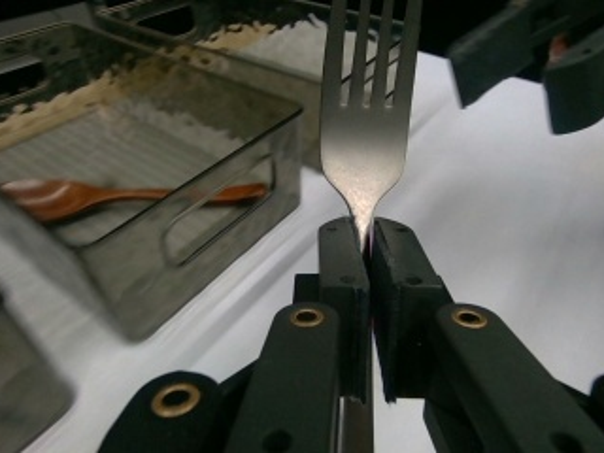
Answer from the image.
Query: Give me the range from the camera to the silver fork @ <365, 142>.
[A] 13.5 cm [B] 9.1 cm [C] 4.2 cm [D] 6.2 cm
Result: [A] 13.5 cm
Query: Judging from the image, how far is the spot at pixel <123, 67> from the silver fork @ <365, 142>?
[A] 18.0 cm [B] 49.0 cm [C] 80.9 cm [D] 29.7 cm
Result: [D] 29.7 cm
Query: In three-dimensional space, how far apart are the spot at pixel <208, 250> and the spot at pixel <561, 225>?
[A] 44.3 cm [B] 24.5 cm
Result: [B] 24.5 cm
Query: Which is the far one, the spot at pixel <208, 250> or the spot at pixel <561, 225>?
[A] the spot at pixel <208, 250> [B] the spot at pixel <561, 225>
Result: [B] the spot at pixel <561, 225>
Query: If I'm looking through this camera, how far away is the spot at pixel <557, 199>?
[A] 30.4 cm [B] 48.6 cm
Result: [A] 30.4 cm
Query: Of the spot at pixel <467, 116> and the spot at pixel <106, 399>, which is a longer way from the camera?
[A] the spot at pixel <106, 399> [B] the spot at pixel <467, 116>
Result: [B] the spot at pixel <467, 116>
